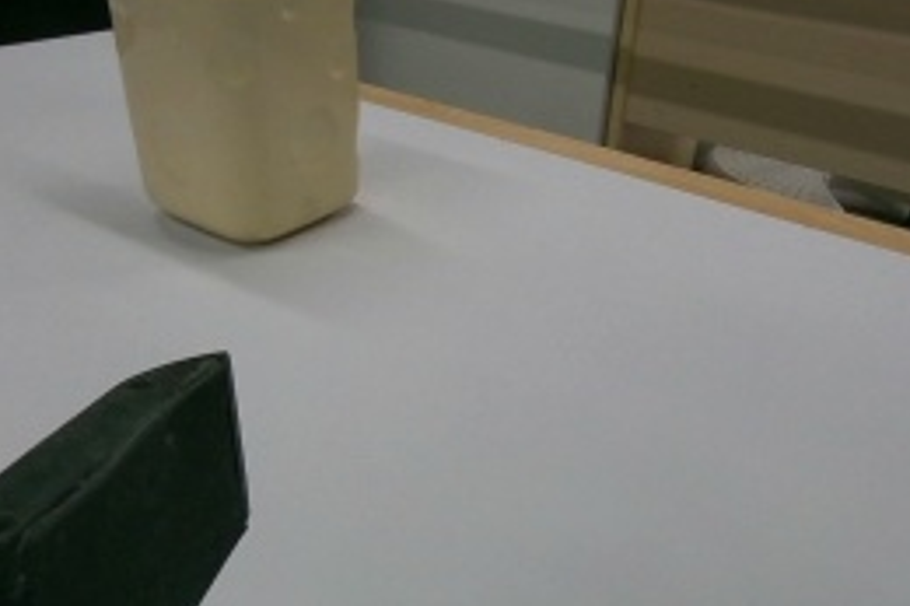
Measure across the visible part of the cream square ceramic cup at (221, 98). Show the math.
Physical size ≈ 9.7 cm
Opposite edges: (128, 105), (355, 90)
Size in the image = sqrt((355 - 128)^2 + (105 - 90)^2) = 227 px
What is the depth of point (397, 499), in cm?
21.9
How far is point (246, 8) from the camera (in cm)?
28.8
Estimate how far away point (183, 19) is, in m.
0.289
